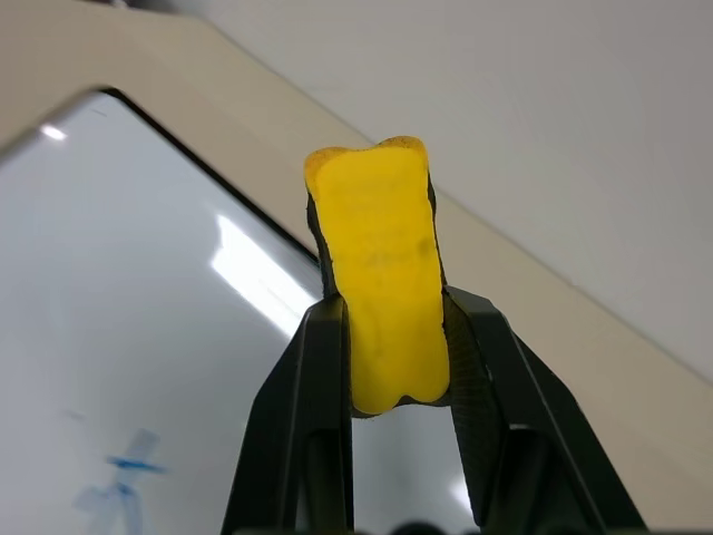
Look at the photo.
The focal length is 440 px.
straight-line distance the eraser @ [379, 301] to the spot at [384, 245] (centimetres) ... 1.3
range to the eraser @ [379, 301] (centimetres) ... 9.3
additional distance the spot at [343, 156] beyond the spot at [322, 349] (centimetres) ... 2.9
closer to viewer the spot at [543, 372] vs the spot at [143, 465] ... spot at [543, 372]
